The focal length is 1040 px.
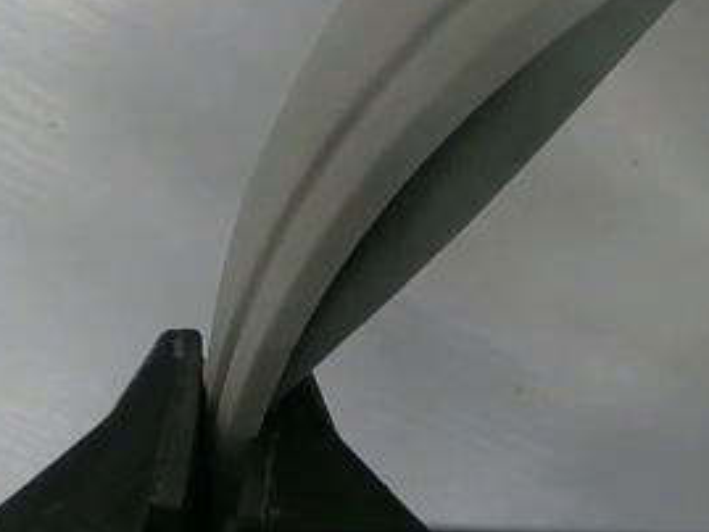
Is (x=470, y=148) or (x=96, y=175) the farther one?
(x=96, y=175)

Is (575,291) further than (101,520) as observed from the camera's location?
Yes

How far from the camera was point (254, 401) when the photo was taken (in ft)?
0.35

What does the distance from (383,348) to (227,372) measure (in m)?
0.18

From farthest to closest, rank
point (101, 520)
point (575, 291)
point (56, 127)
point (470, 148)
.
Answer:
point (575, 291), point (56, 127), point (470, 148), point (101, 520)

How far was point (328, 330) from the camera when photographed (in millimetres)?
109

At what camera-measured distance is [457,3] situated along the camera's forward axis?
0.10 metres

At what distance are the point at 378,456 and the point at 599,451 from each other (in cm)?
6.6

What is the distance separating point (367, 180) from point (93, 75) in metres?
0.18

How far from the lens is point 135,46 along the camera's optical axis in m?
0.26

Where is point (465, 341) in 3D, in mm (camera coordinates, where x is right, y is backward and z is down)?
(30, -293, 21)

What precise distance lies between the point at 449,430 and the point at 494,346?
0.03 metres

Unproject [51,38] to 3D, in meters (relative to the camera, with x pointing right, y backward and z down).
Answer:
(-0.076, -0.254, -0.057)

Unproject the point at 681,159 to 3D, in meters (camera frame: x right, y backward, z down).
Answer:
(0.089, -0.291, -0.030)

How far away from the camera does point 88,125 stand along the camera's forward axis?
0.26 m

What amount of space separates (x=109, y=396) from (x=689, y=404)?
16.7 cm

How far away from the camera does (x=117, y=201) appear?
26.7 centimetres

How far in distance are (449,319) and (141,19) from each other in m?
0.12

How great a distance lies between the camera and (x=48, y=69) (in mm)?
256

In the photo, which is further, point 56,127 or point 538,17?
point 56,127

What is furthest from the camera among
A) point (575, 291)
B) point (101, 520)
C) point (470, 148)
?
point (575, 291)

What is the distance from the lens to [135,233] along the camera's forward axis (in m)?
0.27

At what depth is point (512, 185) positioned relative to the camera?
0.28m
